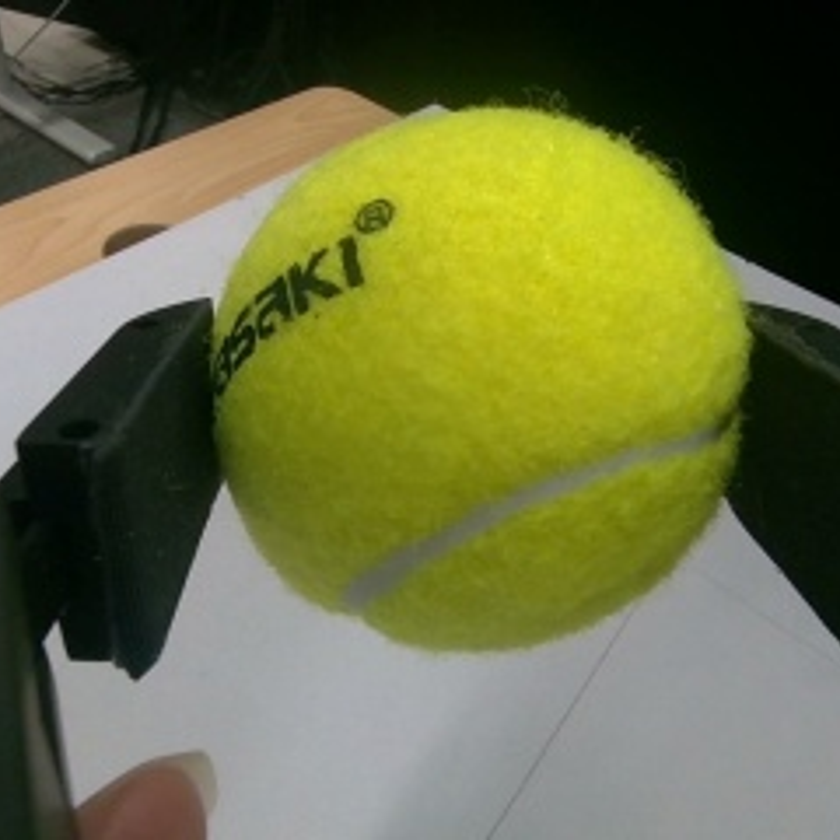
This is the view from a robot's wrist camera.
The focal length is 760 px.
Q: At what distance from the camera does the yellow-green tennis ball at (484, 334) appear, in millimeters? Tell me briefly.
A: The yellow-green tennis ball at (484, 334) sits 63 millimeters from the camera.
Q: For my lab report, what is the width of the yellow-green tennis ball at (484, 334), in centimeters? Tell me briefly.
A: The real width of the yellow-green tennis ball at (484, 334) is roughly 5.3 centimeters.
